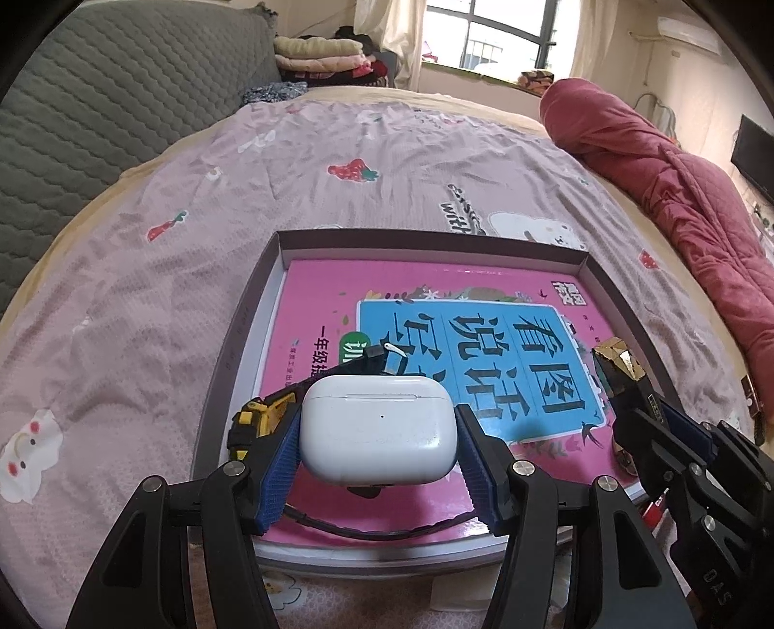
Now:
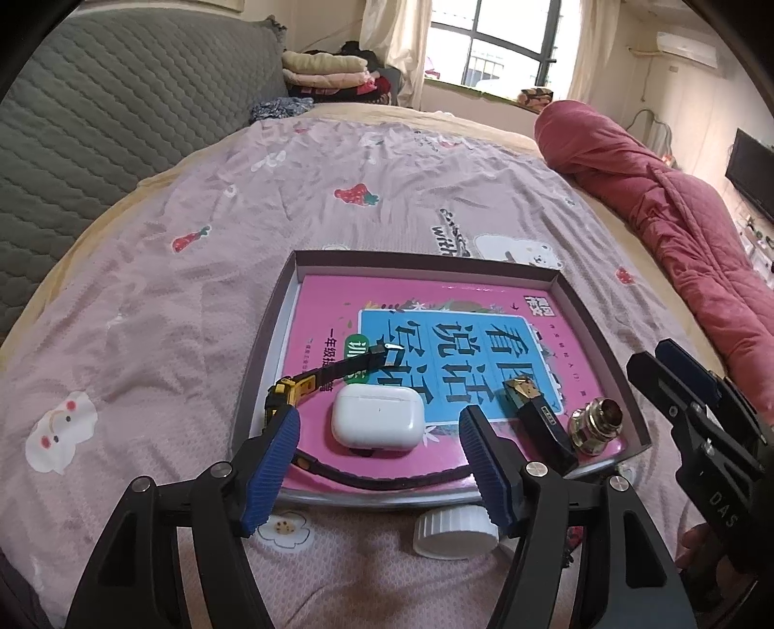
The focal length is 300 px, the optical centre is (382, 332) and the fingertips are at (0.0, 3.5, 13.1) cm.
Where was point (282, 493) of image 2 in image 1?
[266, 546]
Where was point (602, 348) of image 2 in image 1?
[640, 340]
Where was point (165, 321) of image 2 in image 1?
[127, 324]
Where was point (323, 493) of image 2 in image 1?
[317, 545]
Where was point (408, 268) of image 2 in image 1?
[416, 248]
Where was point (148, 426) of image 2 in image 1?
[111, 452]
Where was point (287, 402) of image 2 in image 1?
[257, 436]
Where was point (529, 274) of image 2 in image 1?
[555, 255]
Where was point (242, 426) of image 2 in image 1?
[205, 459]
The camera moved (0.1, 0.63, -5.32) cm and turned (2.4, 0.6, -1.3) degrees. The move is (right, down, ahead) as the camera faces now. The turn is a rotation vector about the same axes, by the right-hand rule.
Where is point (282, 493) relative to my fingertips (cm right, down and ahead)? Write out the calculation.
Same point in image 1: (266, 546)
Lens distortion: too large to triangulate
Depth ≈ 13.4 cm
Right of the camera ≈ -5.2 cm
Down from the camera ≈ 8.5 cm
Offset = (right, down, depth) − fingertips = (-5.2, 8.5, 13.4) − (0.0, 3.5, 13.1) = (-5.2, 5.0, 0.3) cm
Would closing now pinch that exact spot? no
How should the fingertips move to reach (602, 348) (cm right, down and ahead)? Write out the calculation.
Same point in image 1: (640, 340)
Lens distortion: too large to triangulate
Depth ≈ 23.3 cm
Right of the camera ≈ 21.3 cm
Down from the camera ≈ 1.6 cm
Offset = (right, down, depth) − fingertips = (21.3, 1.6, 23.3) − (0.0, 3.5, 13.1) = (21.3, -1.9, 10.2) cm
Would closing now pinch that exact spot? no
